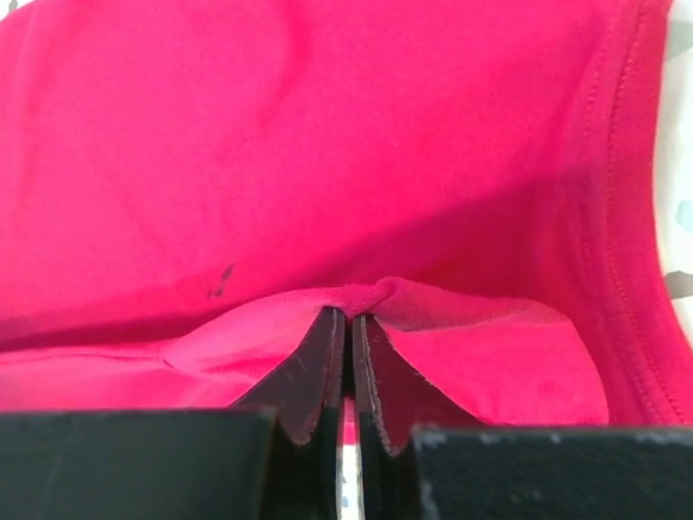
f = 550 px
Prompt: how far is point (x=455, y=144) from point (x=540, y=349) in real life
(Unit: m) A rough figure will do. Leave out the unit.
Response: 0.09

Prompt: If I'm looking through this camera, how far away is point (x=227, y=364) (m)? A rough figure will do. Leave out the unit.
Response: 0.30

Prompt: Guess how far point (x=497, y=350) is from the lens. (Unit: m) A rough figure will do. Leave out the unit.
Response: 0.22

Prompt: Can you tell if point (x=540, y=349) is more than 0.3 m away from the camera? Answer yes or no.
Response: no

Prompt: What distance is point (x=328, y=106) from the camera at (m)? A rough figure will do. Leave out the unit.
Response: 0.25

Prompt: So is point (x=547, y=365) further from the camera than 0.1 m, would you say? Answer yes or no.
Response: yes

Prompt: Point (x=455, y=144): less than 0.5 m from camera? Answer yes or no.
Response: yes

